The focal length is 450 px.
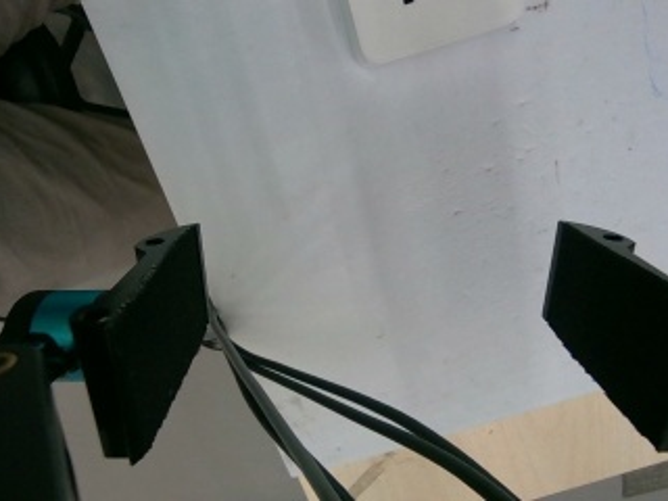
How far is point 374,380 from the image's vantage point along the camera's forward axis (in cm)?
32.6

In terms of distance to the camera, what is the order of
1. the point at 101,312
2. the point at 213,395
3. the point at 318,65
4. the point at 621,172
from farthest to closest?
the point at 213,395 > the point at 621,172 > the point at 318,65 > the point at 101,312

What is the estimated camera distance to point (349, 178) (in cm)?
27.9

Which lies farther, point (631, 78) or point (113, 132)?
point (113, 132)

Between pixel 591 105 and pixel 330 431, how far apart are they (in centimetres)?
28.0

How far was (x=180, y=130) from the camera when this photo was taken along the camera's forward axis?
0.862 feet

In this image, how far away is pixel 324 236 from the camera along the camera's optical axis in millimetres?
289

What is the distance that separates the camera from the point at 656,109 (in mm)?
279

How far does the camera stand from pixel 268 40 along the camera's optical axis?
0.251 m

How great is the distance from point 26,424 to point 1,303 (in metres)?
0.445

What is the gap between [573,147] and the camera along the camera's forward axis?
0.929 feet

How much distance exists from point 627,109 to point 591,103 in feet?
0.078

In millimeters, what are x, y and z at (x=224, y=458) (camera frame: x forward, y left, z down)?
(1185, 289, 547)

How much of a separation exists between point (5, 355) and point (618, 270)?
105 millimetres

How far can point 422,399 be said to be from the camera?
0.334 m

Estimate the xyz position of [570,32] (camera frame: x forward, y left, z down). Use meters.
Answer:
(0.261, -0.137, -0.126)

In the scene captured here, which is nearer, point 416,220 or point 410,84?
point 410,84

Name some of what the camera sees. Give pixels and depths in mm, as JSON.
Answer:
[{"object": "power strip", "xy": [433, 26], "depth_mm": 227}]
